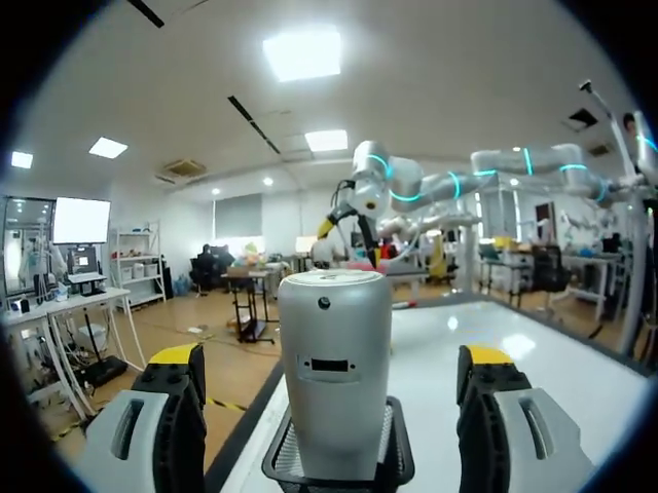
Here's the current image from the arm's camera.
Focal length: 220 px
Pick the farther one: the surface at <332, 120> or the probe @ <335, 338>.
the surface at <332, 120>
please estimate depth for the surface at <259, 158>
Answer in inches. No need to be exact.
138 in
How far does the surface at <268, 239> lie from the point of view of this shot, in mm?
5063 mm
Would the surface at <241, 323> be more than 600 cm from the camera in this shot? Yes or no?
no
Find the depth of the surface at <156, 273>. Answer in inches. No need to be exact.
135 in
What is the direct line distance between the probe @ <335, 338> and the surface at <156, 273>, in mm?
4995 mm
